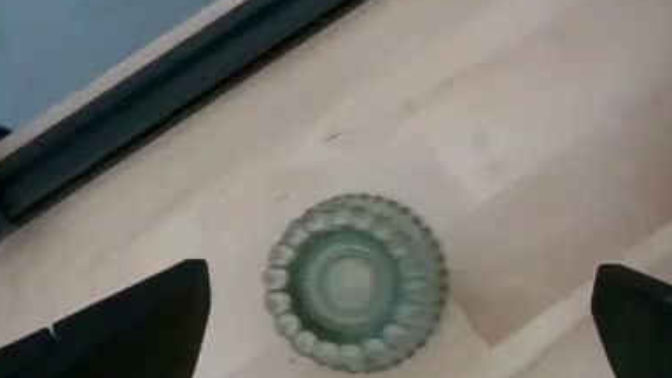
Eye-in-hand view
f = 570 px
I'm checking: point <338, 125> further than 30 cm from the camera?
No.

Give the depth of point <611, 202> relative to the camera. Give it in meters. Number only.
0.220

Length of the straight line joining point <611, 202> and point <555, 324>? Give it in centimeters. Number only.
5.3

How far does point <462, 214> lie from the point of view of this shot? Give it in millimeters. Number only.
224

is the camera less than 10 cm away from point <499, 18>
No.

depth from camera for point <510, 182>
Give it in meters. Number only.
0.224

